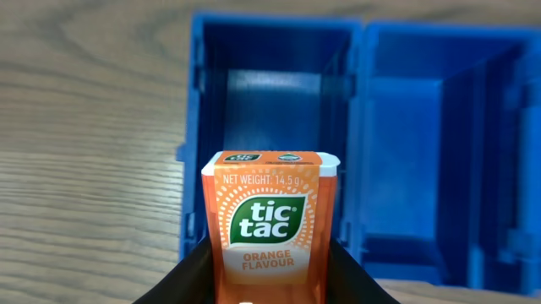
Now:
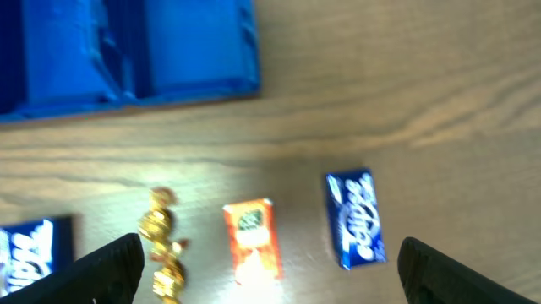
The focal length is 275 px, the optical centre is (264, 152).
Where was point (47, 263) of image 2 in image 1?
out of view
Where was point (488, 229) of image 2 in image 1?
out of view
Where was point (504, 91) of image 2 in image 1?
out of view
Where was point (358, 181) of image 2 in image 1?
out of view
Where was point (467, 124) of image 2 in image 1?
out of view
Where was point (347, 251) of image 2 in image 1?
out of view
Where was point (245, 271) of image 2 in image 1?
out of view
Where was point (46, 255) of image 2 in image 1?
out of view
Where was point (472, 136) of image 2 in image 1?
out of view
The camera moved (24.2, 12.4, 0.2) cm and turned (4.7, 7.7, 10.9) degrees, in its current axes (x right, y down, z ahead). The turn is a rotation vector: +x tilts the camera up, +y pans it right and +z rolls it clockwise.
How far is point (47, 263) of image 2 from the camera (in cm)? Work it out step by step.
Match in image 1: out of view, so can't triangulate
Depth by eye ≈ 19.4 cm
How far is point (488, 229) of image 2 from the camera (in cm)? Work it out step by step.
Match in image 1: out of view, so can't triangulate
Depth by eye ≈ 26.0 cm
